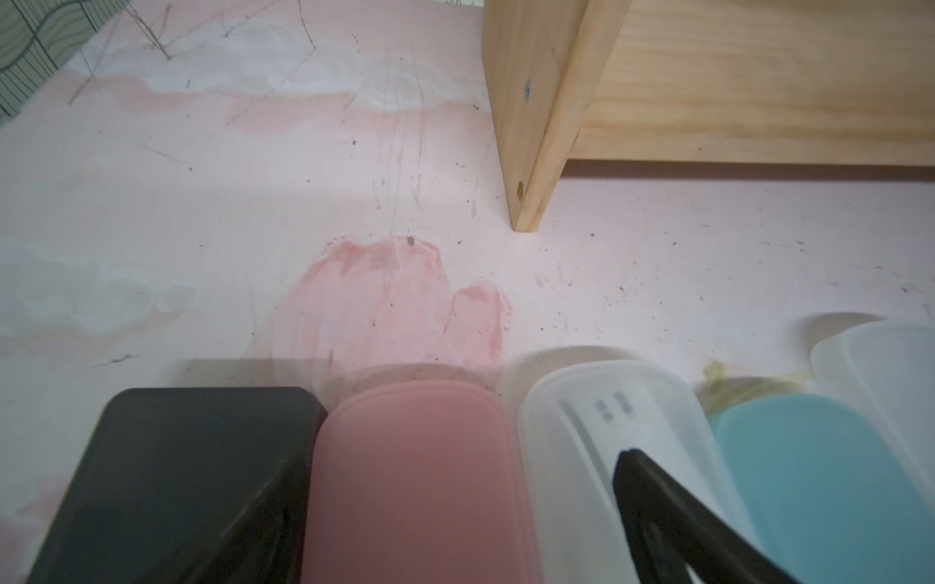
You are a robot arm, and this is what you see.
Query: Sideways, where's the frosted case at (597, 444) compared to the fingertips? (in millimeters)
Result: Maybe 52 millimeters right.
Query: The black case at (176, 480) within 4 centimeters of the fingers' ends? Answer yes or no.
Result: no
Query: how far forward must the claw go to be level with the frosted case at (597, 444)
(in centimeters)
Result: The frosted case at (597, 444): 2.4 centimeters.
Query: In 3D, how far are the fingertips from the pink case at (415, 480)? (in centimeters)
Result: Roughly 2.8 centimeters.
